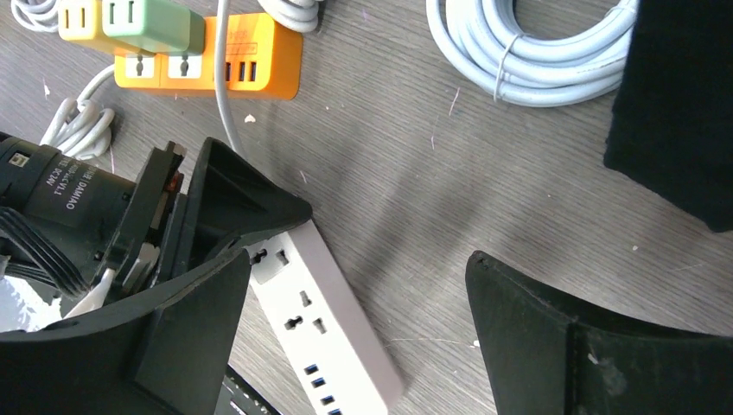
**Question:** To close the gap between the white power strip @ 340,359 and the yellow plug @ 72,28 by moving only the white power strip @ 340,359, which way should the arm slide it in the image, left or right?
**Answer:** left

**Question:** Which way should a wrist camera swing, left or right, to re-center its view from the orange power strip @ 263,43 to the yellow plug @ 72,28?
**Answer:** left

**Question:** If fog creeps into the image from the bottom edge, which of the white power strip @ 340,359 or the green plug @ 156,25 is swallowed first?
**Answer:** the white power strip

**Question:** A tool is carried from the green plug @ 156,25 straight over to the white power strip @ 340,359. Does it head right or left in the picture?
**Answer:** right

